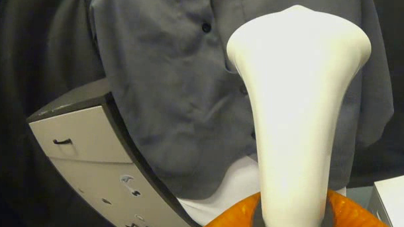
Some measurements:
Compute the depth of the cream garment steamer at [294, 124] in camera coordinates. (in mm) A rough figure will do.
109
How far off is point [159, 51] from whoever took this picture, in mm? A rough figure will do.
324
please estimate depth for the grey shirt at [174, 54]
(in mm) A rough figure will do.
315
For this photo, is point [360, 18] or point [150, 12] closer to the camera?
point [360, 18]
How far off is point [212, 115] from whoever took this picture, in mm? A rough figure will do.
321
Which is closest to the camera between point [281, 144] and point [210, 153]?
point [281, 144]
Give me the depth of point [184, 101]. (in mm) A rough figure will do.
335
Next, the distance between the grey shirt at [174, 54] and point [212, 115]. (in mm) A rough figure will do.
121
